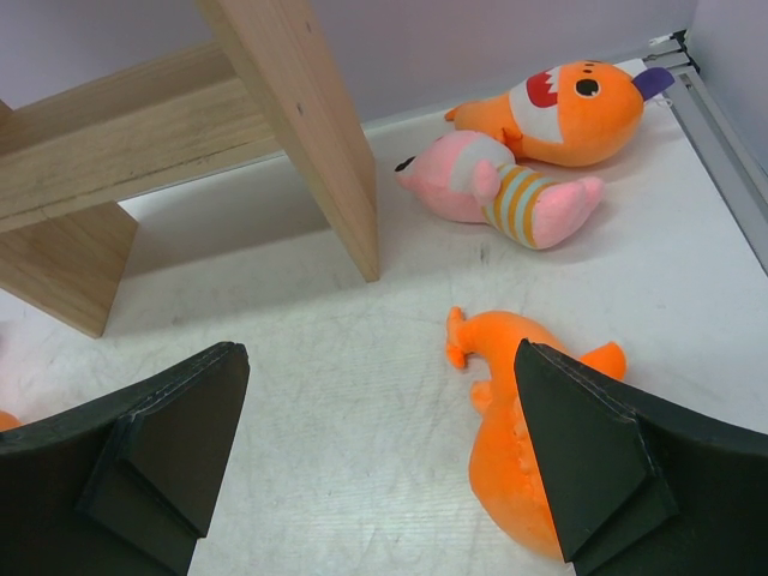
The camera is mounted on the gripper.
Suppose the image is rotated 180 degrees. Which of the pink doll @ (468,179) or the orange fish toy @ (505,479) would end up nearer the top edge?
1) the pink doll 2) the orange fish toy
2)
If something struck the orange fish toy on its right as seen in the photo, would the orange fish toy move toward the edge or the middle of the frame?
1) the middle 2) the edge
1)
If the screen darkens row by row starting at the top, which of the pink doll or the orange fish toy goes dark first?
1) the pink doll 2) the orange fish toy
1)
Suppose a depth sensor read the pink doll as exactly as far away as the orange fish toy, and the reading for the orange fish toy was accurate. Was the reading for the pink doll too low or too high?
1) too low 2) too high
1)
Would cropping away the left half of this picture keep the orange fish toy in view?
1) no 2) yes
2)
